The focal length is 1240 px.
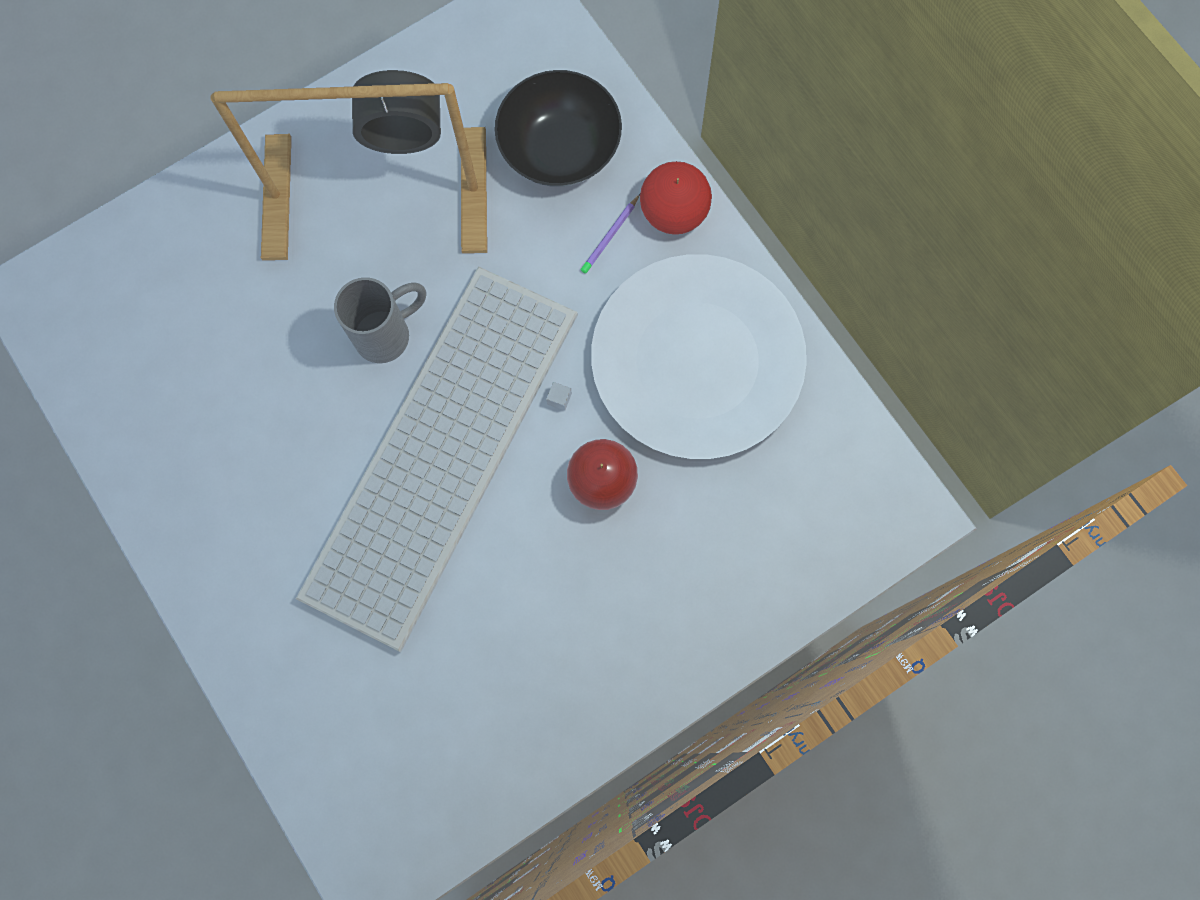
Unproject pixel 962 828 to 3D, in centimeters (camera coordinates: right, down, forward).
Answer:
(61.7, 64.4, 210.3)

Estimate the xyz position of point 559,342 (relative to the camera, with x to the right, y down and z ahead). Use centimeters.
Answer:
(-4.7, -12.4, 142.1)

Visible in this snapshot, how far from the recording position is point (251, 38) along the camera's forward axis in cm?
248.4

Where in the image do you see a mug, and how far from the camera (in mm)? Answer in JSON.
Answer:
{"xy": [370, 311], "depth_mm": 1436}

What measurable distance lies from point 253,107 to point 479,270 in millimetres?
1235

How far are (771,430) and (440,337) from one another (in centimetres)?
39.3

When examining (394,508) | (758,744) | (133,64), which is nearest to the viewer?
(758,744)

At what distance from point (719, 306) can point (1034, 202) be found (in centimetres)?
42.2

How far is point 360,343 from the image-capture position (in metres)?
1.368

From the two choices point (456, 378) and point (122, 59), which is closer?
point (456, 378)

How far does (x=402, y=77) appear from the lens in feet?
4.282

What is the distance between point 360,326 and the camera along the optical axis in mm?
1440

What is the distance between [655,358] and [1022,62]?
1.714 feet

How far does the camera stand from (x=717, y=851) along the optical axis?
2.100m

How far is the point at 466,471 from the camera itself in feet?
4.548

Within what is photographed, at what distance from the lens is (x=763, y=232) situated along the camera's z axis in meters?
2.370

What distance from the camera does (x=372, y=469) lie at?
54.65 inches

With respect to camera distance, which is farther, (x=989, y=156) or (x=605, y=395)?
(x=989, y=156)

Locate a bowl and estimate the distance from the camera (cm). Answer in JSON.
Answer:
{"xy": [558, 128], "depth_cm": 149.7}
